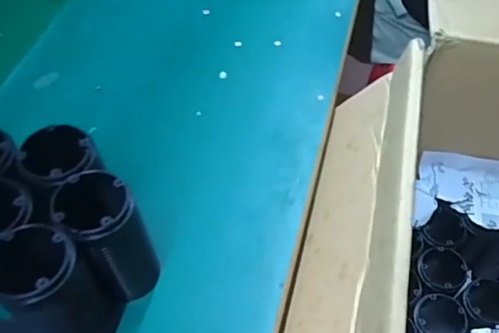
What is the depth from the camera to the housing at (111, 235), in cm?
36.6
